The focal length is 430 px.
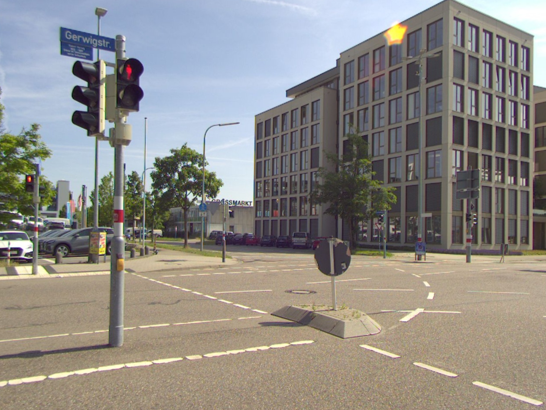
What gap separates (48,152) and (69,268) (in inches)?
194

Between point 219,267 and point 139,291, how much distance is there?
7224 millimetres

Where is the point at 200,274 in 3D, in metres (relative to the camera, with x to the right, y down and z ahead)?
(-2.35, 2.15, 13.54)

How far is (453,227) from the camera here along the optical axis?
162ft

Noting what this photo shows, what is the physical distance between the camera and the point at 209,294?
9.07m

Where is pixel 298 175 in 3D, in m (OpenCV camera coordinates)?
(4.05, -4.54, 69.68)

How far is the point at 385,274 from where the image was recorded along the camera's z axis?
14.8 meters

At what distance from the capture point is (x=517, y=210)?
55807 mm

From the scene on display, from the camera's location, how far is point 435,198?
160ft

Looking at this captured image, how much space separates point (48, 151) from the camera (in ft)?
53.3

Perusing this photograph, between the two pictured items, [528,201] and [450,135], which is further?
[528,201]

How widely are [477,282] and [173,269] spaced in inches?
388

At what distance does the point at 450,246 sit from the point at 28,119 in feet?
132

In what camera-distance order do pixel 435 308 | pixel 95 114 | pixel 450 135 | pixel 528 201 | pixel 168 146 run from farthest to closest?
pixel 528 201, pixel 450 135, pixel 168 146, pixel 435 308, pixel 95 114

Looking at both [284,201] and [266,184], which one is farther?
[266,184]

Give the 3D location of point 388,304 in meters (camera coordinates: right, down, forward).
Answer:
(2.20, 1.83, 8.30)

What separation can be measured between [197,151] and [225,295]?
25.2m

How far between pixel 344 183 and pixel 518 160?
92.6ft

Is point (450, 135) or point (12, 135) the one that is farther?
point (450, 135)

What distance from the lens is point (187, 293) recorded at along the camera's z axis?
361 inches

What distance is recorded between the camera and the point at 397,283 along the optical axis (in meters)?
11.9

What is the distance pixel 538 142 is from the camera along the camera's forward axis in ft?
223

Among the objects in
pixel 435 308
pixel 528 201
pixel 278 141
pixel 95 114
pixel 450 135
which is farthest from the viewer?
pixel 278 141
